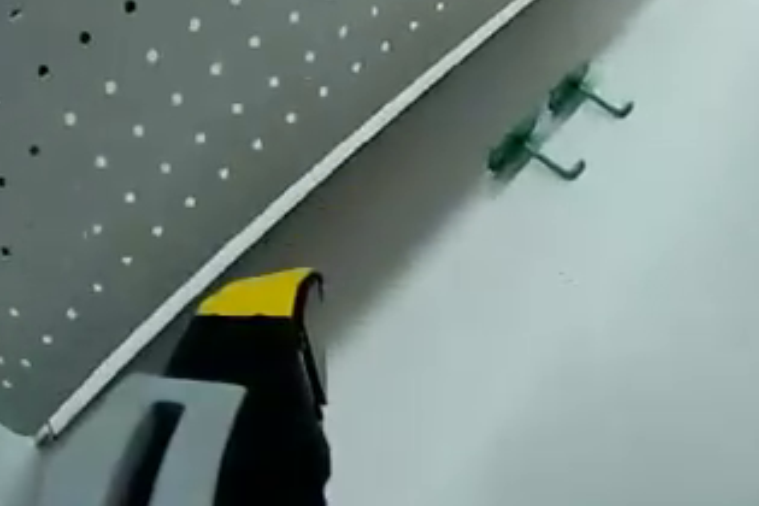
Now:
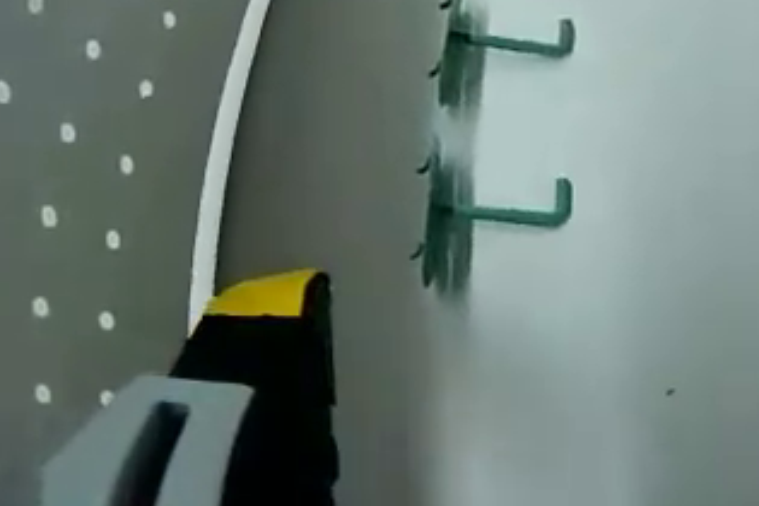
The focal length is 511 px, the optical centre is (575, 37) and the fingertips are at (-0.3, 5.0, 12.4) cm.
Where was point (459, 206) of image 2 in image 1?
[530, 147]
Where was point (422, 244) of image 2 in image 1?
[503, 147]
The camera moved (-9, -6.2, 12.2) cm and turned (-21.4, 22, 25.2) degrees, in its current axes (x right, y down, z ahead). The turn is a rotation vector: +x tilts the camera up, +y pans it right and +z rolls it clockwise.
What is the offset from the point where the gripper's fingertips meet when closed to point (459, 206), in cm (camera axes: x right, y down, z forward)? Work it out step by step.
In image 1: (530, 147)
Lens distortion: small
Corrected for the turn = (530, 147) rotated by (21.4, -22, -25.2) degrees = (336, 15)
Shift in y = 15 - 206 = -191 px
Pixels from centre = 15 - 37 = -22 px
Depth = (focal length × move down - pixels from centre × move ahead) / shift = (511 × (-6.2) - (-22) × 12.2) / (-191) = (-3168.2 - (-268.4)) / (-191) = -2899.8 / (-191) = 15.2 cm
Right of the camera ≈ -3.6 cm
Down from the camera ≈ 5.3 cm
From the fingertips = (right, down, depth) - fingertips = (-3.6, 5.3, 15.2) - (-0.3, 5.0, 12.4) = (-3.3, 0.3, 2.8) cm
Between the fingers? no
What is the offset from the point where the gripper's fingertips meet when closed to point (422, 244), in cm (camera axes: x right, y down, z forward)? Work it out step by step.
In image 1: (503, 147)
Lens distortion: noticeable, but triangulation still works here
Corrected for the turn = (503, 147) rotated by (21.4, -22, -25.2) degrees = (308, 28)
Shift in y = 28 - 244 = -216 px
Pixels from centre = 28 - 37 = -9 px
Depth = (focal length × move down - pixels from centre × move ahead) / shift = (511 × (-6.2) - (-9) × 12.2) / (-216) = (-3168.2 - (-109.8)) / (-216) = -3058.4 / (-216) = 14.2 cm
Right of the camera ≈ -4.6 cm
Down from the camera ≈ 6.3 cm
From the fingertips = (right, down, depth) - fingertips = (-4.6, 6.3, 14.2) - (-0.3, 5.0, 12.4) = (-4.3, 1.3, 1.8) cm
Between the fingers? no
